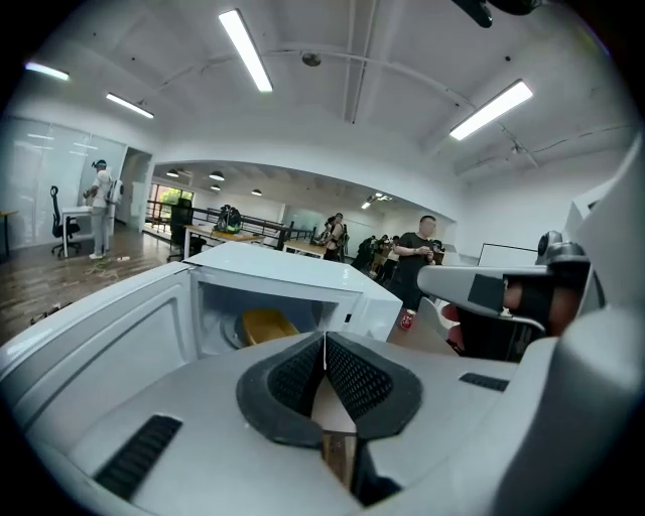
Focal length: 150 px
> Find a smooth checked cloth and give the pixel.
I don't see a smooth checked cloth.
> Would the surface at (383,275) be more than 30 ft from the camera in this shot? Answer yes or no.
no
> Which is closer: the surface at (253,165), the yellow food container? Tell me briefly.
The yellow food container, by the look of it.
